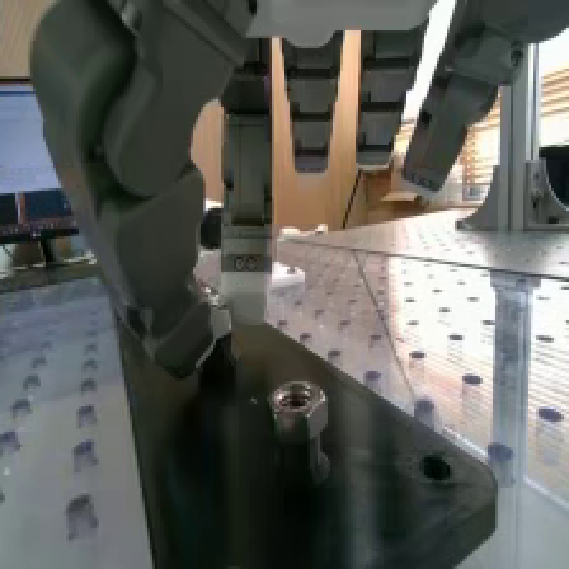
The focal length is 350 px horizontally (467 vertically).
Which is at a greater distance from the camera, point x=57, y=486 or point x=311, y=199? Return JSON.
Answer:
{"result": "point x=311, y=199"}
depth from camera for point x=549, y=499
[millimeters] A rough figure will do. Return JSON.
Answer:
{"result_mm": 77}
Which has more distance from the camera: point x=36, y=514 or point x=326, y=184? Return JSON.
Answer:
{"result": "point x=326, y=184"}
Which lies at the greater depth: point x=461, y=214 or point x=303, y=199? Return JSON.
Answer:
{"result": "point x=303, y=199"}
